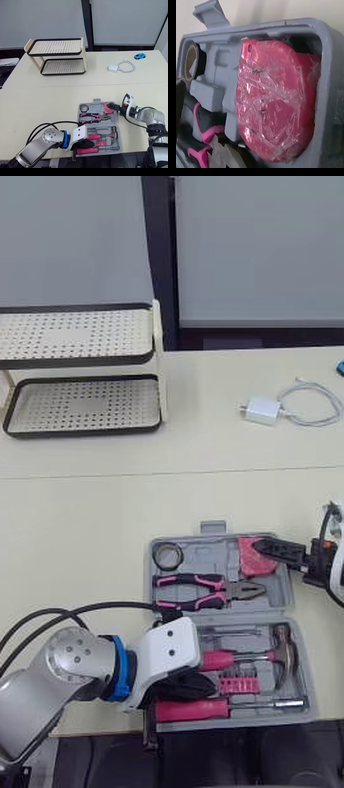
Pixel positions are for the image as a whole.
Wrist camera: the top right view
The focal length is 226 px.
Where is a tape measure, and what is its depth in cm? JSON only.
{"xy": [274, 97], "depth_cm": 10.3}
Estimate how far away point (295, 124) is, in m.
0.091
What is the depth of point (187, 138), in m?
0.196
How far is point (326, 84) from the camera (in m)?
0.083
